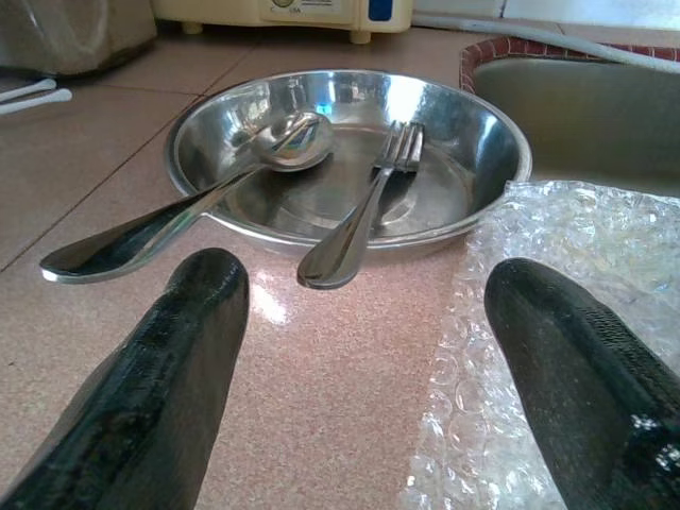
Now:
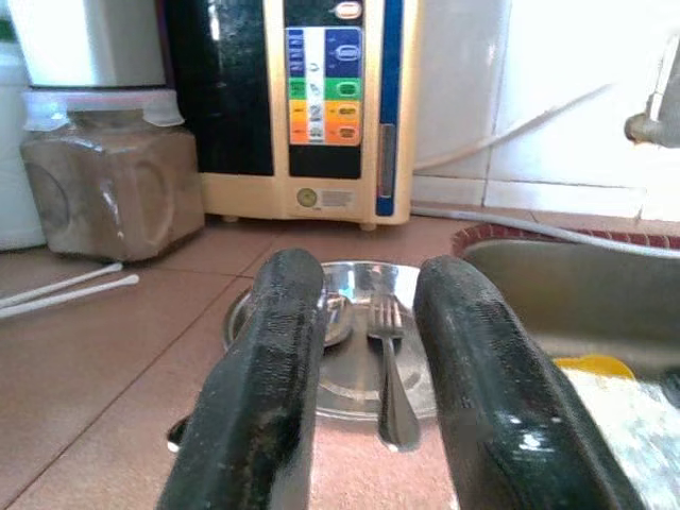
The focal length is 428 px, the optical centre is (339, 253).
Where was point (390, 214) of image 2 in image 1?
[387, 18]
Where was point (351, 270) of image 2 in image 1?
[331, 81]
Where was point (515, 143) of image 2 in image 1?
out of view
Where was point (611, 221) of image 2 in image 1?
[657, 35]
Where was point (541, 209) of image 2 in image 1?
[571, 21]
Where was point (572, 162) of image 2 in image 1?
out of view
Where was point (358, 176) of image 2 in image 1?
out of view
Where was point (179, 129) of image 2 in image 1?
out of view
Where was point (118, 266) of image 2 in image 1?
[50, 82]
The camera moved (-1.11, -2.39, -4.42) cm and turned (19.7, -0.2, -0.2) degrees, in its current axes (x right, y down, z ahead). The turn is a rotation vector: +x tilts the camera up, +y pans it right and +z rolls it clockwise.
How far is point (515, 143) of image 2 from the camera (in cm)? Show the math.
Same point in image 1: out of view, so can't triangulate
Depth ≈ 53.2 cm
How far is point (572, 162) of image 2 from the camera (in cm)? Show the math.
Same point in image 1: out of view, so can't triangulate
Depth ≈ 52.8 cm
